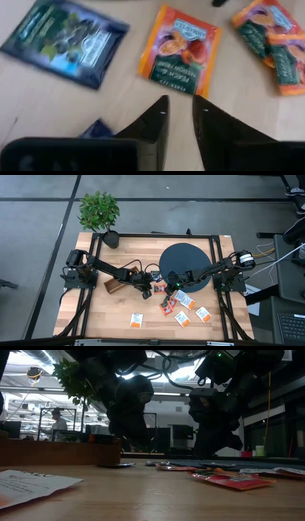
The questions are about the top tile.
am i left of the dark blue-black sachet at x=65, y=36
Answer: nope
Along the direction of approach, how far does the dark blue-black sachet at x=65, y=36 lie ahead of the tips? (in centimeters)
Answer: 4.9
